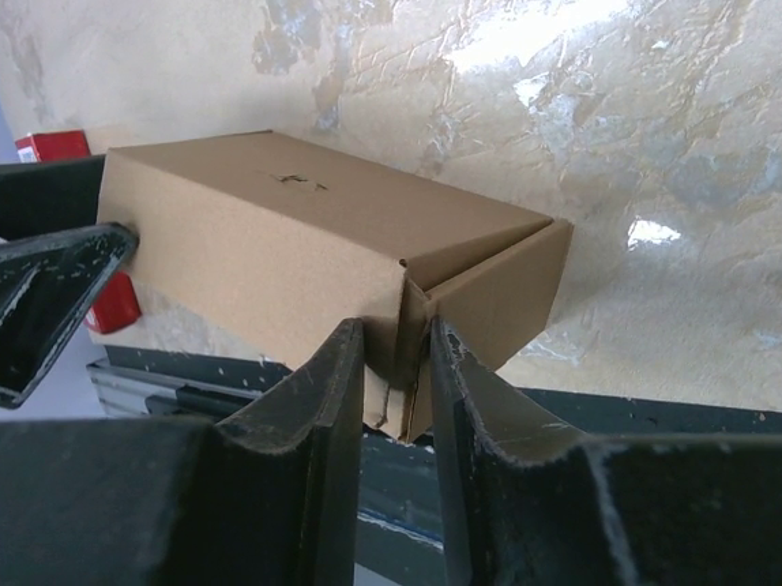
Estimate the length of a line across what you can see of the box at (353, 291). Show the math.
Actual size ≈ 19.7 cm
Opposite edges: (98, 214), (526, 343)
Size in pixels = √((526 − 98)² + (343 − 214)²) = 447 px
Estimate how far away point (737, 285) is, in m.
0.172
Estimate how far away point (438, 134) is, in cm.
22.9
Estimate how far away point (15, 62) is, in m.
0.536
